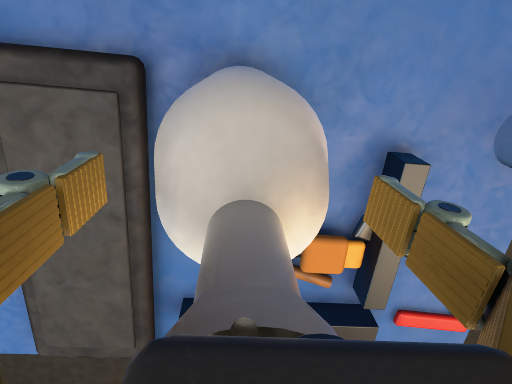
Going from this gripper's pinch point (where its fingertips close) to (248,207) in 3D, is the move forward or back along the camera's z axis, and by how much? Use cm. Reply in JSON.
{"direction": "back", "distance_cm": 5.3}

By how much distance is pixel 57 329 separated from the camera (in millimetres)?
566

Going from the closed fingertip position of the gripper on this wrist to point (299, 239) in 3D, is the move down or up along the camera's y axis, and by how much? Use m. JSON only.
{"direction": "down", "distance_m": 0.032}

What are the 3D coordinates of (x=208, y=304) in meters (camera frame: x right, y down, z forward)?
(-0.012, 0.030, 0.084)

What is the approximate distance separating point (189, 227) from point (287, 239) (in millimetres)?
55

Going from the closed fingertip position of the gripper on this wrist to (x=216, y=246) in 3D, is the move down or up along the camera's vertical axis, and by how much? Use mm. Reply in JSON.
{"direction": "down", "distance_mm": 25}

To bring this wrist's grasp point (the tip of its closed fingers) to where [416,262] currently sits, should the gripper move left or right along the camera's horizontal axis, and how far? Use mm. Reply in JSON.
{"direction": "right", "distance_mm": 88}

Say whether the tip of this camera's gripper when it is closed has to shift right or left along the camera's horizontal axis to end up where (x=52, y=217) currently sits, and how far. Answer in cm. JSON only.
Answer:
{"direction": "left", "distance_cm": 8.5}

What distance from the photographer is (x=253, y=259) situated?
0.113 m

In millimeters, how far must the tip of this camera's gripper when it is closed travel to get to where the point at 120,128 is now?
304

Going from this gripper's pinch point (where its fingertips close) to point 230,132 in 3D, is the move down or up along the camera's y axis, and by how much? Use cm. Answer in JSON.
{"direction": "up", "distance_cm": 2.9}

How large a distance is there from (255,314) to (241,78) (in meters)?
0.197

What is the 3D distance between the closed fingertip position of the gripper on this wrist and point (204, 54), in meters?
0.310

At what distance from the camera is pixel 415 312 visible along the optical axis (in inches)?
25.17

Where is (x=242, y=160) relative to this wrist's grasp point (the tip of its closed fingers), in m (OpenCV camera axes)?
(0.000, -0.013, -0.035)

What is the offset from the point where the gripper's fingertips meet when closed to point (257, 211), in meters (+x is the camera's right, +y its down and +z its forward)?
(0.008, 0.013, -0.055)

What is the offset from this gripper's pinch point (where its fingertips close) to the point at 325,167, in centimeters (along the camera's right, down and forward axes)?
(5.2, -1.2, 0.1)

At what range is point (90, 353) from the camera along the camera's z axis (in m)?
0.602

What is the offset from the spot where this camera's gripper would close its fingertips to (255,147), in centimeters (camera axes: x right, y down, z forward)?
(0.7, -2.1, -3.1)

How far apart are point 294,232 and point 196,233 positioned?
0.178 ft
